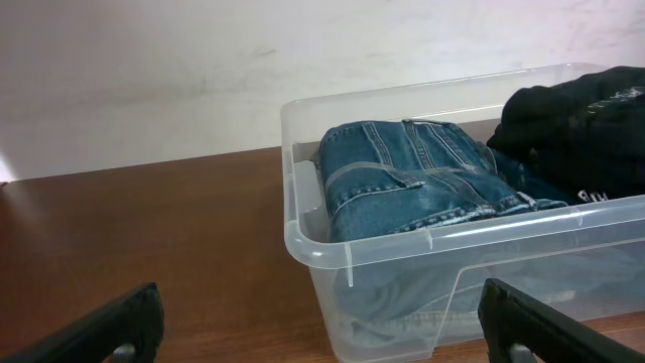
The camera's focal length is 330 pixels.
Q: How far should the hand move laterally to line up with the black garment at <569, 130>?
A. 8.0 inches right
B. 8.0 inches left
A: A
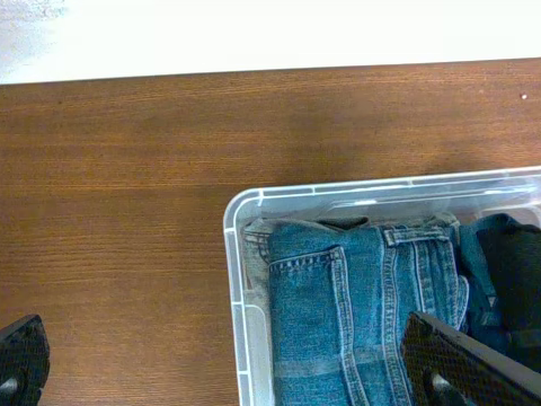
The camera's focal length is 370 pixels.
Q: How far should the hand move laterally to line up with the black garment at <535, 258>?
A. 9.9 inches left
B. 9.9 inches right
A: B
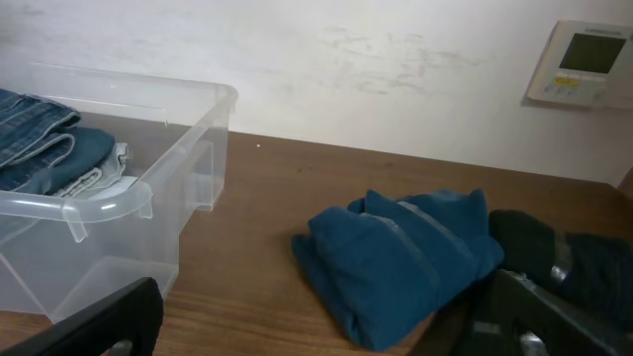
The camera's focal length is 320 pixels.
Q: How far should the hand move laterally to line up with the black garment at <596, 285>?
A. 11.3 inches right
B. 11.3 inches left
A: A
